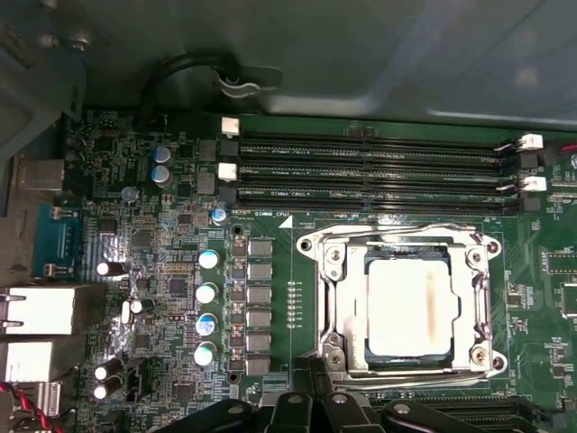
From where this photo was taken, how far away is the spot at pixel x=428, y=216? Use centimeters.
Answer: About 17.5 cm from the camera.
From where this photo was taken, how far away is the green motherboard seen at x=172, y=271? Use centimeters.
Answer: About 16.1 cm from the camera.
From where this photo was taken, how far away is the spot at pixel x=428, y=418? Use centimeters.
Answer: About 9.6 cm from the camera.
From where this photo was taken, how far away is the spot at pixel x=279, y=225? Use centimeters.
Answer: About 16.8 cm from the camera.
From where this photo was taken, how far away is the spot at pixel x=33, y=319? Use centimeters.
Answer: About 12.7 cm from the camera.
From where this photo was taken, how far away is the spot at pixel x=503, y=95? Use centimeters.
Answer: About 15.6 cm from the camera.
